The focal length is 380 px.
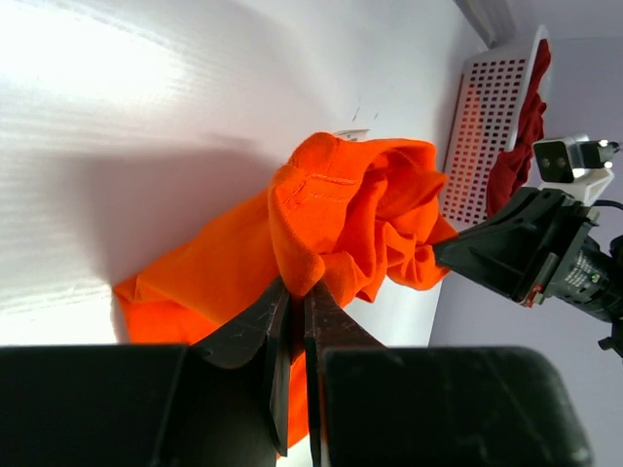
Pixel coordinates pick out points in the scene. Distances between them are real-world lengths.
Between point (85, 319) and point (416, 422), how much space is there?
23.6 centimetres

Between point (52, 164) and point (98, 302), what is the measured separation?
0.082 meters

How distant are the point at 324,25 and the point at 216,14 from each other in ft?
0.387

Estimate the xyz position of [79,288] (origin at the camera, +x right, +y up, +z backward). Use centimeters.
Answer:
(-13.1, -2.8, -21.1)

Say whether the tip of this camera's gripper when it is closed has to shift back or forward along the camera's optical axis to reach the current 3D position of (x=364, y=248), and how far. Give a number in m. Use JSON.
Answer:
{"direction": "forward", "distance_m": 0.062}

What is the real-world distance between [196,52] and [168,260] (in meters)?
0.130

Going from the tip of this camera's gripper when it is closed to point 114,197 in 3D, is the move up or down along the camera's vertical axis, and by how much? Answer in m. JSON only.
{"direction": "up", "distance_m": 0.040}

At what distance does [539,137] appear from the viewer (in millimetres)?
592

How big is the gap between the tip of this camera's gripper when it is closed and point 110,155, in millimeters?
137

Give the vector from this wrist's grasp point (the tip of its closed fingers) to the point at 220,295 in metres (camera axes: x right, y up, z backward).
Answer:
(-0.040, -0.011, -0.037)

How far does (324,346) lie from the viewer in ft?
0.246

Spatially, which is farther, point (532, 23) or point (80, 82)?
point (532, 23)

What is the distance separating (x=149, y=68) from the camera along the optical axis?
215 mm

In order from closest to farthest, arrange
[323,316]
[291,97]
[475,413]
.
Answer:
[475,413], [323,316], [291,97]

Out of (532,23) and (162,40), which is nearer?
(162,40)

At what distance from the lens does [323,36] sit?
327 millimetres

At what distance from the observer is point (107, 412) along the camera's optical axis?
3.0 centimetres

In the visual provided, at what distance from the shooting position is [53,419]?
0.030 meters

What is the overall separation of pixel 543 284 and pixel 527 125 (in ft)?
1.053

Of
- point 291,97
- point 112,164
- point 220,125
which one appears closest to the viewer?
point 112,164

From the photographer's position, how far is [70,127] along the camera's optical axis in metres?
0.190

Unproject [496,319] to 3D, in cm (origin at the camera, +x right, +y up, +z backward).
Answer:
(39.6, -17.5, -82.1)

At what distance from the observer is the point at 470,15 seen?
2.013 ft

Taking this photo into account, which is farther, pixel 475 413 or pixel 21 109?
pixel 21 109

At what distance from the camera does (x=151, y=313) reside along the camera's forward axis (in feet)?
0.818

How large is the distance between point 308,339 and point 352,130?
12.74 inches

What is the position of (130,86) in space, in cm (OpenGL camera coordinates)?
(-10.1, 8.5, -20.9)
